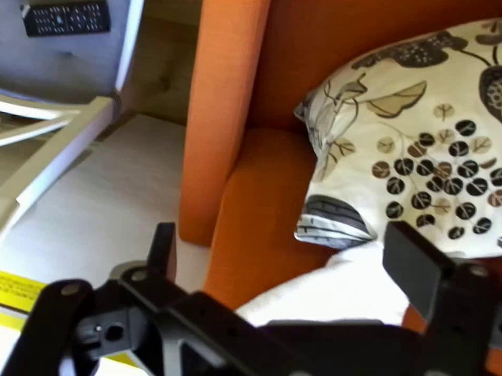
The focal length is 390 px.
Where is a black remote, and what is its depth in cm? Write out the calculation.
Location: (69, 19)
Edge pixels: (23, 21), (109, 15)
Size in pixels = sqrt((109 - 23)^2 + (21 - 15)^2) = 86 px
Real size: about 15.9 cm
Depth = focal length * real size / size in pixels = 390 * 15.9 / 86 = 72.1 cm
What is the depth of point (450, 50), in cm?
49.9
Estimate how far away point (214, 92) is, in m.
0.555
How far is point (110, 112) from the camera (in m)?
0.768
